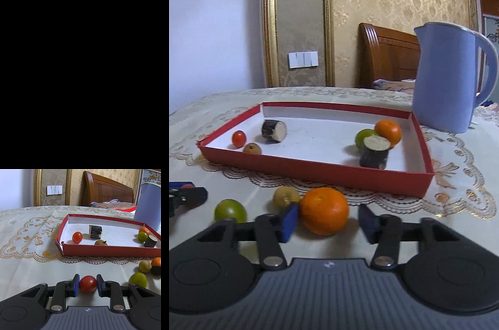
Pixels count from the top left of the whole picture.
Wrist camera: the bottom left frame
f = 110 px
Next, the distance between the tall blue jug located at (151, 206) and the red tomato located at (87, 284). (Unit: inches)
18.7in.

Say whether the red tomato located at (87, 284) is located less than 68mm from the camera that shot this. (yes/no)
No.

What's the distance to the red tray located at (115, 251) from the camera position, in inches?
8.4in.

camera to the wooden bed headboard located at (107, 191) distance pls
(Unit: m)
1.394m.

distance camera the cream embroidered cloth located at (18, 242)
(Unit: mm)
255mm.

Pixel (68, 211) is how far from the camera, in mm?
514mm.

